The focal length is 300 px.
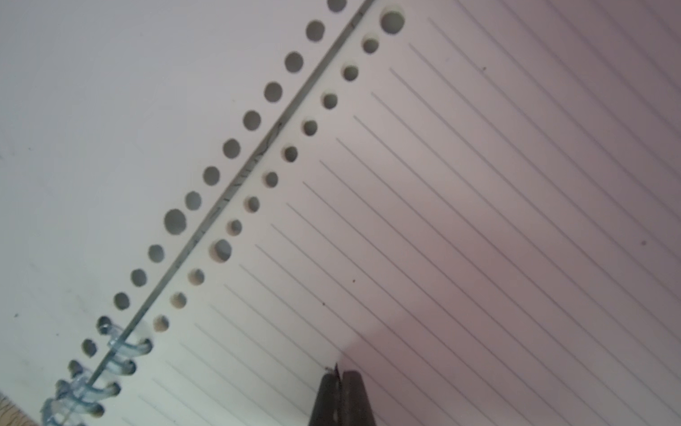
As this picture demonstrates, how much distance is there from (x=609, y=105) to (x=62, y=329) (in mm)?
184

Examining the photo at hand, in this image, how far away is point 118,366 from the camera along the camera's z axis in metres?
0.101

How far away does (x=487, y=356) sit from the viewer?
3.88 inches

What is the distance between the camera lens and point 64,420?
0.337 feet

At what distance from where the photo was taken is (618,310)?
0.313ft

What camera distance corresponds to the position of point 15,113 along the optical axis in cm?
9.2

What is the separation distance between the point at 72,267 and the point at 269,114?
79mm

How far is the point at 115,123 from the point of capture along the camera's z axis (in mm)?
91

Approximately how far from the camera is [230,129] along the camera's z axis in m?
0.092

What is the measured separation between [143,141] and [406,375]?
110 millimetres

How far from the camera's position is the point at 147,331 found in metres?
0.101

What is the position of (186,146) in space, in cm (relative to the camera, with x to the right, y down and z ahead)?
(-4.7, -1.9, 9.3)

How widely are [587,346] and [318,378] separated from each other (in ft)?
0.293

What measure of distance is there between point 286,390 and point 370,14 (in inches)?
4.48

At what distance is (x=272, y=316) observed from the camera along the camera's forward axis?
99 millimetres

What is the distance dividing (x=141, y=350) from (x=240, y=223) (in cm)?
5.4

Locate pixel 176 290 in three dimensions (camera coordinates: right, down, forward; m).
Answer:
(-0.054, 0.024, 0.099)

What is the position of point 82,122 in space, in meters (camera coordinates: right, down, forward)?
(-0.078, -0.025, 0.091)
